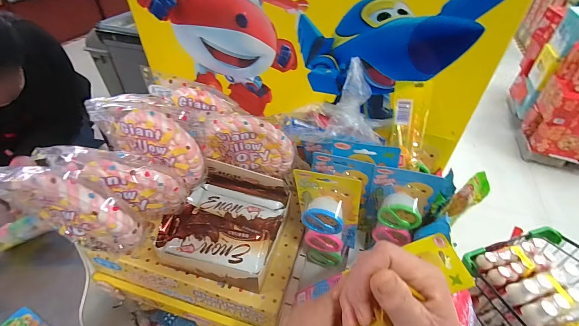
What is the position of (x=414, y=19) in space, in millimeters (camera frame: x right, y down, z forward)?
(132, -151, 309)

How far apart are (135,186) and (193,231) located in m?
0.09

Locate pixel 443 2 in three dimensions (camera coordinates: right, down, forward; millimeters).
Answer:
(153, -160, 292)

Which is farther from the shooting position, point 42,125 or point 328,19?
point 42,125

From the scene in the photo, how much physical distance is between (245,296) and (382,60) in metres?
0.33

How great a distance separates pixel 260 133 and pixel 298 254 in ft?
0.64

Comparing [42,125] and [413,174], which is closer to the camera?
[413,174]

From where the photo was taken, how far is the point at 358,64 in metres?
0.34

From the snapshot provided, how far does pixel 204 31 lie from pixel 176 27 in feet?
0.14

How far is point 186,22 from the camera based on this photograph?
39.4 cm

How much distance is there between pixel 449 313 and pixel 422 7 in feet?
0.93

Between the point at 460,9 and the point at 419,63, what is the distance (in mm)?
62

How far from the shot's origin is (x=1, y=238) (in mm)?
720

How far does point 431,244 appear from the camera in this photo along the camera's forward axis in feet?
1.09

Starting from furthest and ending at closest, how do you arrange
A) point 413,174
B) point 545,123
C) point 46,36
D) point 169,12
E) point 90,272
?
1. point 545,123
2. point 46,36
3. point 90,272
4. point 169,12
5. point 413,174

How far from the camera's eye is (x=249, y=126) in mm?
354

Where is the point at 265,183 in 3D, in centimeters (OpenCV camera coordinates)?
(-3.3, 2.8, 40.8)

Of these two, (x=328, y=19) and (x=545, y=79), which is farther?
(x=545, y=79)

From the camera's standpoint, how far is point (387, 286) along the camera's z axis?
196mm

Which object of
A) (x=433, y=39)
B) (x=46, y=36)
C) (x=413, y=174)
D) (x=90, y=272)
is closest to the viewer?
(x=433, y=39)

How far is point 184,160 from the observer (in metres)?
0.37

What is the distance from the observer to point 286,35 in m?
0.36

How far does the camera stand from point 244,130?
35.8cm
